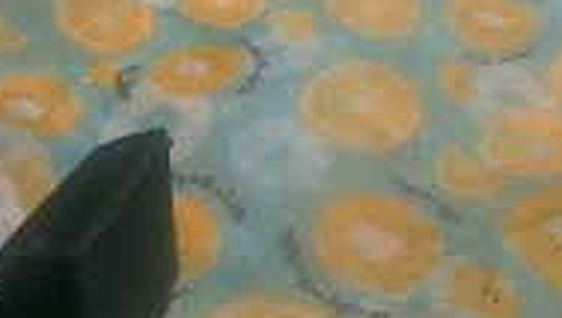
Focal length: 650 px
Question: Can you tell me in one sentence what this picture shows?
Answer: A dark, blocky object, possibly part of a gripper, juts in over a pale blue-green surface printed with orange fruit slices, white shapes and dark lettering.

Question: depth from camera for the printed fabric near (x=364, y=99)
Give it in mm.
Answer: roughly 275 millimeters

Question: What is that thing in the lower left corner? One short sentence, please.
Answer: It is a black, angular piece that looks like a gripper finger.

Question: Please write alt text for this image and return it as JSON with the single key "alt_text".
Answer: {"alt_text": "Blurry close-up of a teal surface patterned with orange citrus and kiwi-like slices, with a black angular object at the lower left."}

